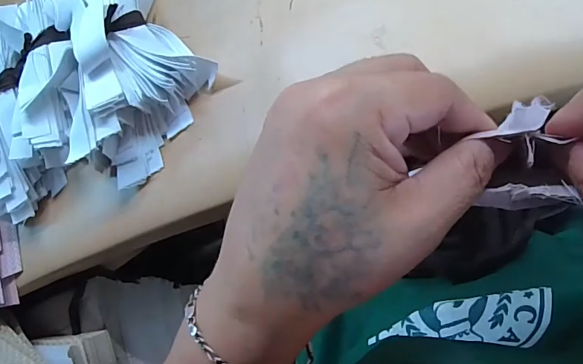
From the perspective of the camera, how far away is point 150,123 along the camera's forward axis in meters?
0.415

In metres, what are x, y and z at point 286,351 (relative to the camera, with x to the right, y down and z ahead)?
(-0.004, 0.056, 0.146)

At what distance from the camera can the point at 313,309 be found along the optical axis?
13.4 centimetres

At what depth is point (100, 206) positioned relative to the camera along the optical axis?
442 millimetres

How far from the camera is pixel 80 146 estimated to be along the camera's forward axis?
37.7 cm

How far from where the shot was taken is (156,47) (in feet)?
1.317

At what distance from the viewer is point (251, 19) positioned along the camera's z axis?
0.395 meters

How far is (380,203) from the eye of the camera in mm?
128

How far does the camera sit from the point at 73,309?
59.8 cm

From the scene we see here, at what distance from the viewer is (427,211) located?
0.133 m
